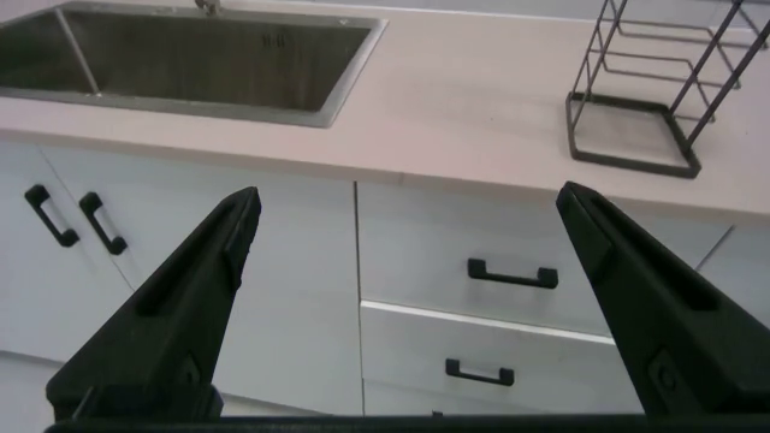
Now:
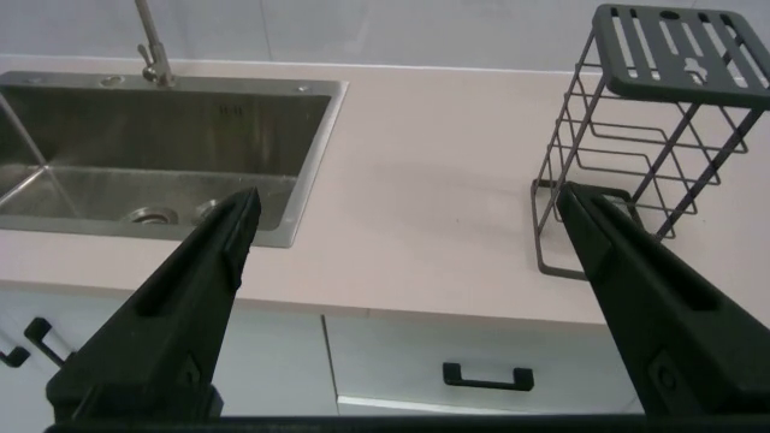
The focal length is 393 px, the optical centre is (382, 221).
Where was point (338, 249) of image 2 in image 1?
[375, 131]
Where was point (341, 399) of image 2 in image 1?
[364, 304]
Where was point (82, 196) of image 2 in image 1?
hidden
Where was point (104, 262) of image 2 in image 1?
[156, 129]
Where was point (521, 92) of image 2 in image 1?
[559, 34]
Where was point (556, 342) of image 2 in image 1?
hidden
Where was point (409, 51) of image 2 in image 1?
out of view
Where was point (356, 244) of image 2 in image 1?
[392, 128]
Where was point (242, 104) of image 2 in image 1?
[284, 34]
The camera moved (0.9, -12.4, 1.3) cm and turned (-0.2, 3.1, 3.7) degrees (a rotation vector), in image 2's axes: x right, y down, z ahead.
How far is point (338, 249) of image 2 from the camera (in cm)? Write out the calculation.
In image 1: (375, 131)
Lens distortion: small
With the camera's turn undone = (375, 131) rotated by (0.2, -3.1, -3.7) degrees = (348, 131)
Shift in y = 131 - 249 = -118 px
Pixels from centre = 131 - 221 = -90 px
Depth = (focal length * move down - pixels from centre * move ahead) / shift = (393 * (-12.4) - (-90) * 1.3) / (-118) = (-4873.2 - (-117)) / (-118) = -4756.2 / (-118) = 40.3 cm
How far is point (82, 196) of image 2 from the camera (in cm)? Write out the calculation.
In image 1: hidden, so can't triangulate
Estimated depth ≈ 71.0 cm
